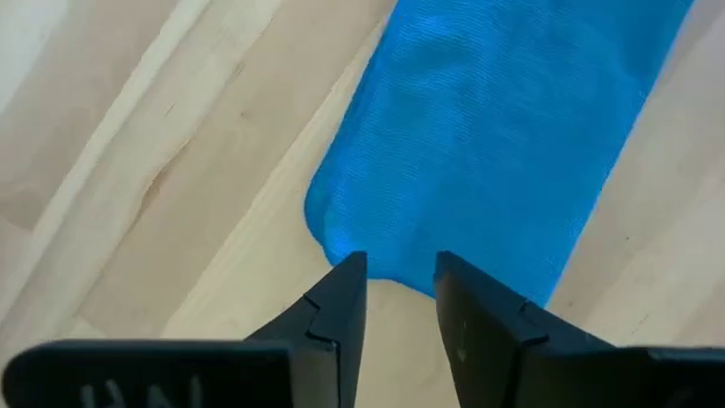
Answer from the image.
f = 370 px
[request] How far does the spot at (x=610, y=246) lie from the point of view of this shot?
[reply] 7.9 inches
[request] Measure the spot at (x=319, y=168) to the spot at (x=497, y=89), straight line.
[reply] 4.1 inches
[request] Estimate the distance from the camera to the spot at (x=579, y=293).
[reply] 8.0 inches
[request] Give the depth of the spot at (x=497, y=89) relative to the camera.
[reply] 7.7 inches
